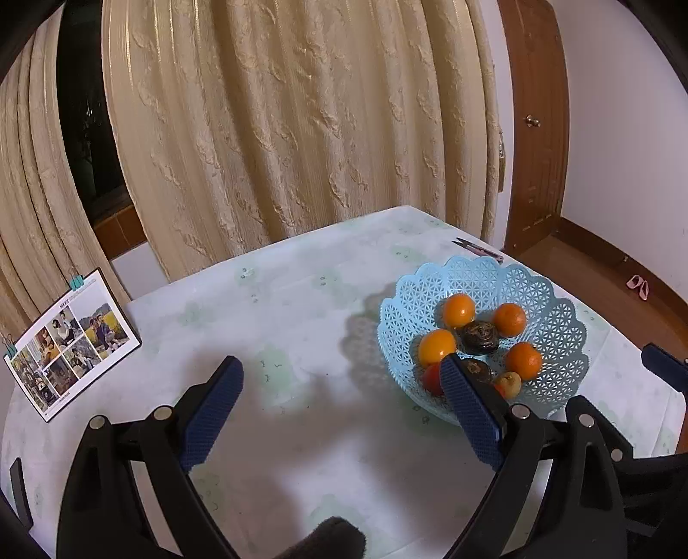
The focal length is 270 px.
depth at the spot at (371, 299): 13.6in.
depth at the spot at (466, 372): 3.6in.
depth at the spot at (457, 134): 28.5in.
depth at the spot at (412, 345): 10.1in.
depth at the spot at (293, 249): 18.4in.
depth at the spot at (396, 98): 23.3in.
